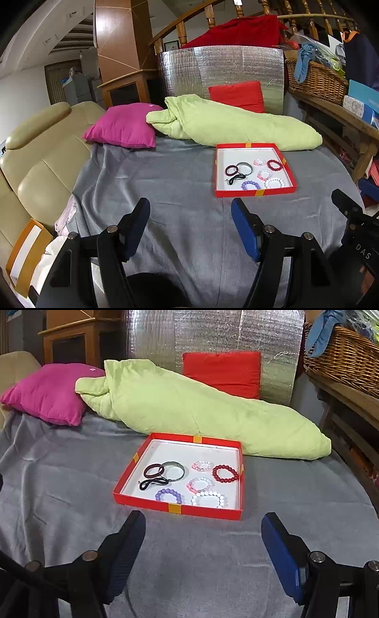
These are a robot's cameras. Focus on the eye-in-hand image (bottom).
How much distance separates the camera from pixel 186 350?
41.44 inches

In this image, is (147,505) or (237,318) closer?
(147,505)

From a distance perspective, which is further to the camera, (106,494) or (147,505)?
(106,494)

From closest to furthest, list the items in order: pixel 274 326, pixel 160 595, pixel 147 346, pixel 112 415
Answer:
pixel 160 595 < pixel 112 415 < pixel 274 326 < pixel 147 346

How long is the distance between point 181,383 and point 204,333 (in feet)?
1.836

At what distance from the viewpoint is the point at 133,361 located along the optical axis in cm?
71.2

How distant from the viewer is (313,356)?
1.947 feet

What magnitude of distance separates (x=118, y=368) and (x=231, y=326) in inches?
25.81

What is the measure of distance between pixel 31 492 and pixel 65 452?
20.5cm

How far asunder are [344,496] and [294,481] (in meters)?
0.155

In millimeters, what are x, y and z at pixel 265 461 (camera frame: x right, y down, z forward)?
(219, -6, 587)

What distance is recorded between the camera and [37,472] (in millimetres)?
496

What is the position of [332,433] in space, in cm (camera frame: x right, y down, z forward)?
(85.0, -18.0, 104.3)

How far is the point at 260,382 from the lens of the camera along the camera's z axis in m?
1.054

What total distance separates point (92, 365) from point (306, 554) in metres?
1.206

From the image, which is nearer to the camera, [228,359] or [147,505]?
[147,505]

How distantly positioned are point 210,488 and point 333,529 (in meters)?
0.302

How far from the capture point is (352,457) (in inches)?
33.88

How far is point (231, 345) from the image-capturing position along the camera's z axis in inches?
39.03

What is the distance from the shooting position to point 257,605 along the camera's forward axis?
0.262 metres

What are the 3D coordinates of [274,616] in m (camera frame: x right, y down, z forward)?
(0.125, 0.235, 0.244)

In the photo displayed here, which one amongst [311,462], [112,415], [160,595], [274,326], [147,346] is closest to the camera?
[160,595]

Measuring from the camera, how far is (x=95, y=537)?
357 millimetres
